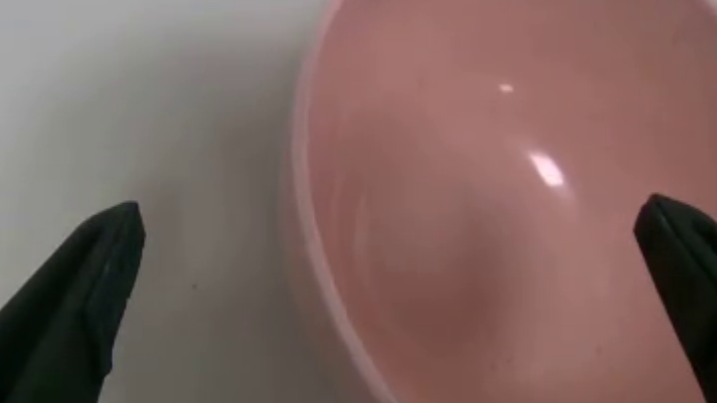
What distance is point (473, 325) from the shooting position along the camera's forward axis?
0.658 feet

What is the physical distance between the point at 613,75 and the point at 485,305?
0.081 meters

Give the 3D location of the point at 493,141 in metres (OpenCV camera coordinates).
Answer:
(0.044, -0.019, 0.216)

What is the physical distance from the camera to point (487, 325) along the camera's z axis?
0.201 m

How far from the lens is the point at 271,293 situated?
0.195 meters

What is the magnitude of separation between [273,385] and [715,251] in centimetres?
12.3

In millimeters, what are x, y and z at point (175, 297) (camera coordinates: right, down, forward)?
(-53, 28, 184)

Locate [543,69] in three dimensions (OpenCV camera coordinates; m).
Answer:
(0.058, -0.041, 0.211)

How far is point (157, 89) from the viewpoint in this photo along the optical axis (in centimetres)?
20.3

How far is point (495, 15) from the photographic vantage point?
0.656 feet

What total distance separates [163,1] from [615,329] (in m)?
0.175

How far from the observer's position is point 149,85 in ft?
0.666

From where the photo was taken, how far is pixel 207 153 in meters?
0.202

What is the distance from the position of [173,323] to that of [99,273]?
0.081 meters

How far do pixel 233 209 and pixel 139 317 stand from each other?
43 mm

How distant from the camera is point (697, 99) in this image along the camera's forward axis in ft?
0.637

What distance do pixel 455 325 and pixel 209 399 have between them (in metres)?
0.077

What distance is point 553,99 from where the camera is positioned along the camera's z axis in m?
0.214
